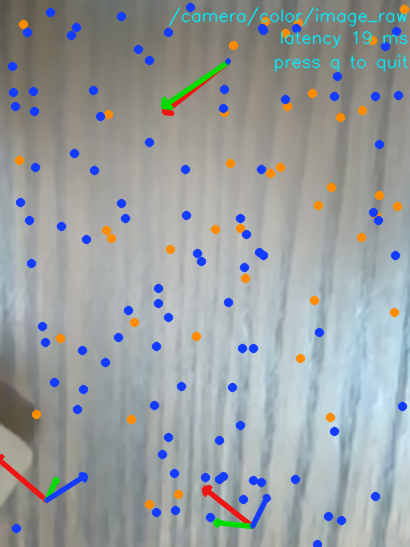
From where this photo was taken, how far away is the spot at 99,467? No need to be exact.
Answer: 0.12 m
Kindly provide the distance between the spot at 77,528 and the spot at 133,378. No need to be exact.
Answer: 0.03 m
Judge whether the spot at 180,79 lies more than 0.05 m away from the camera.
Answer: yes
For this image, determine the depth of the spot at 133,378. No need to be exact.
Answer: 0.12 m
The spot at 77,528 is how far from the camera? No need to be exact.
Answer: 0.12 m
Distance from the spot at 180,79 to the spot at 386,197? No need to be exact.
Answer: 0.03 m
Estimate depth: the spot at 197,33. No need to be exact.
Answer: 0.11 m
